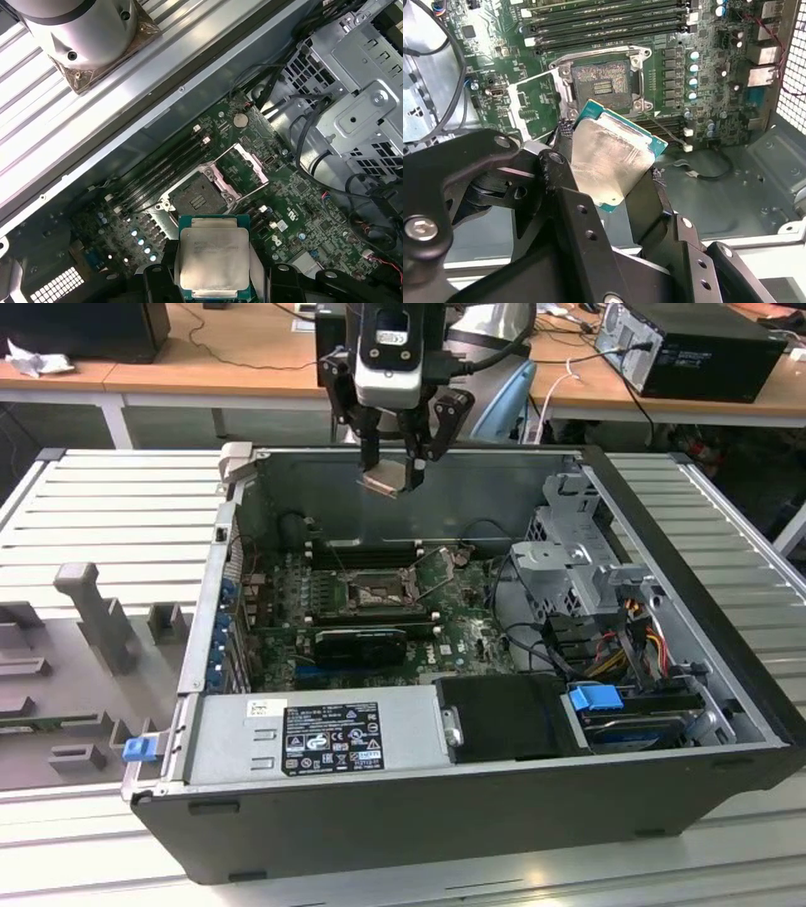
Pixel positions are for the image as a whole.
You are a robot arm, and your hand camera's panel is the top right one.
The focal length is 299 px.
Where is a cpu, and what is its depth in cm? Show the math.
Position in the image: (613, 158)
Edge pixels: (571, 138), (639, 178)
Span in the image = sqrt((639 - 571)^2 + (178 - 138)^2) = 79 px
Actual span: about 4.0 cm
Distance = focal length * actual span / span in the image = 299 * 4.0 / 79 = 15.1 cm
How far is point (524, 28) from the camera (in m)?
0.267
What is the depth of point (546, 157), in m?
0.112
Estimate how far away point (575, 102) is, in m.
0.318
